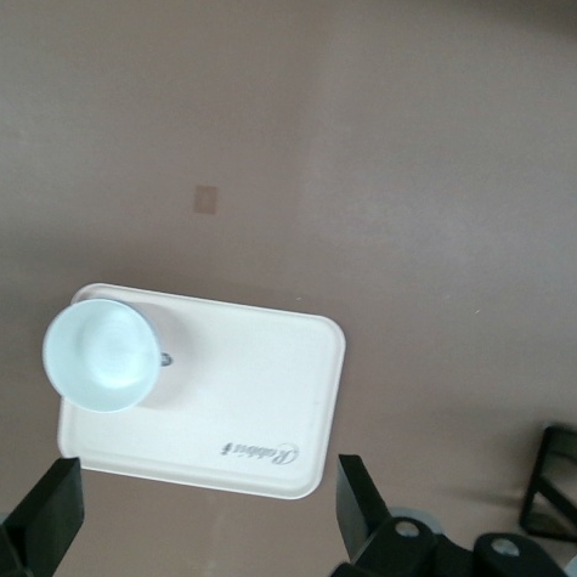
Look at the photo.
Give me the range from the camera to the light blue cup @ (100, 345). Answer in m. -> I'd say 0.519 m.
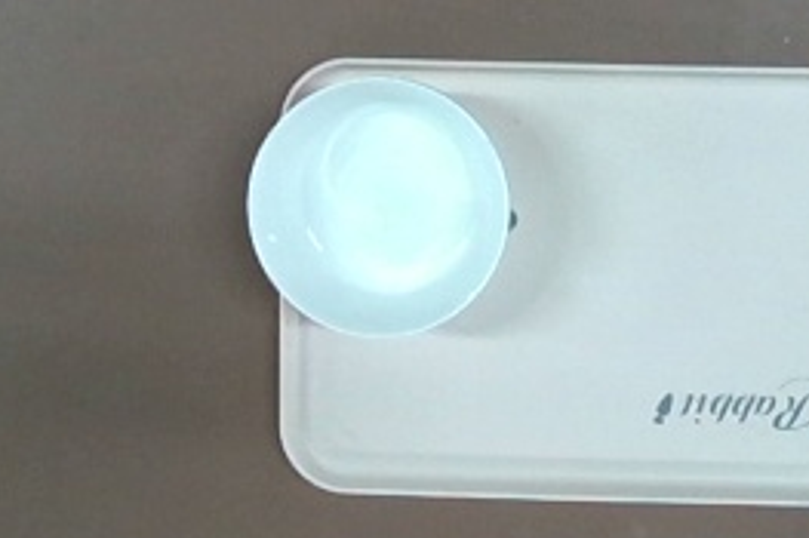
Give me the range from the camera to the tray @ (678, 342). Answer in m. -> I'd say 0.600 m.
